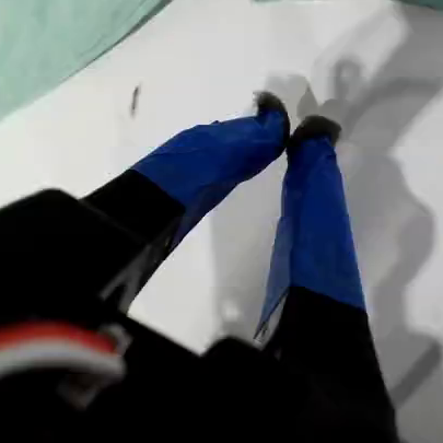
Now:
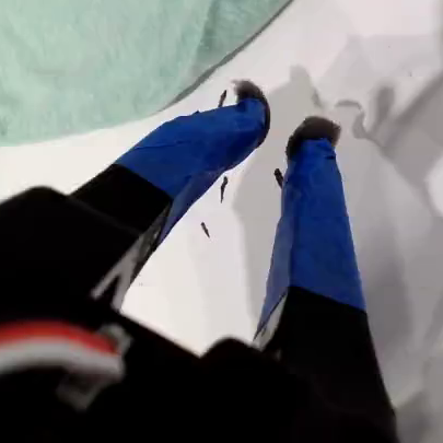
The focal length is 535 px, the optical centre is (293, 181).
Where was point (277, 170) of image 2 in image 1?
hidden
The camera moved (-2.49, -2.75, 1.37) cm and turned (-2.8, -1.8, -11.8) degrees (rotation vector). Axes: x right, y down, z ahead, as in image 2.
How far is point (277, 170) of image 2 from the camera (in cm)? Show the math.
Match in image 1: hidden, so can't triangulate
Estimated depth ≈ 20.0 cm
